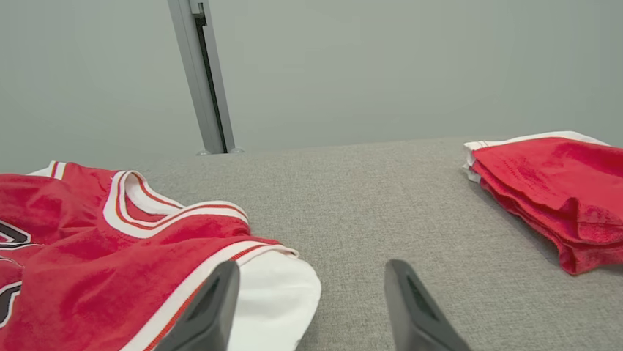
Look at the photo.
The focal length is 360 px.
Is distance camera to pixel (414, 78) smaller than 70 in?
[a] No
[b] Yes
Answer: b
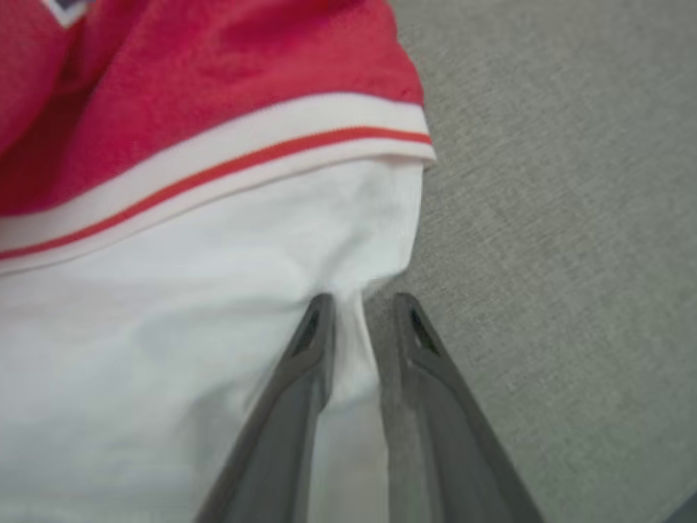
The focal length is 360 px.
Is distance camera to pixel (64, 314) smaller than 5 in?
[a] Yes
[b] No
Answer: a
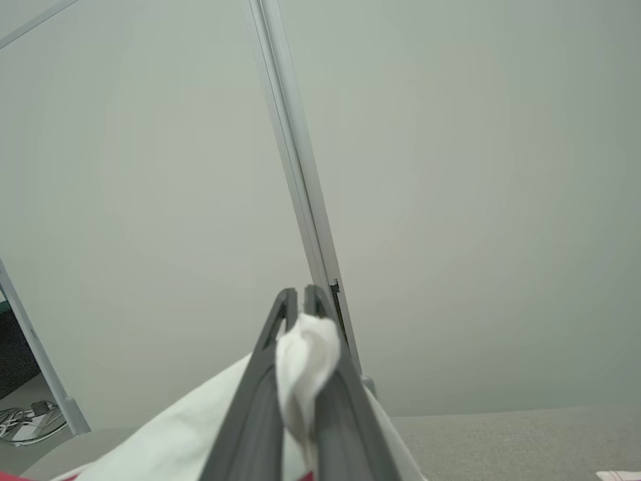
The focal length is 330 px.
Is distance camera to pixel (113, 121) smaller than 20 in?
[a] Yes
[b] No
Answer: b
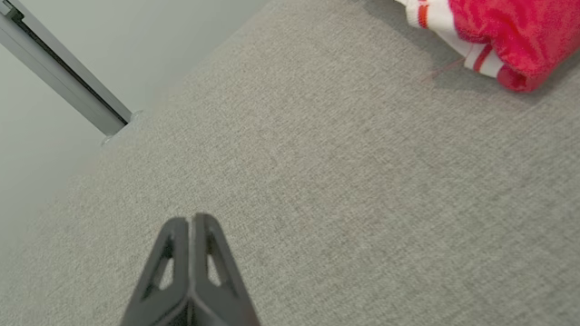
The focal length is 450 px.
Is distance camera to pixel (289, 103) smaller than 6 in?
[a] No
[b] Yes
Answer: a
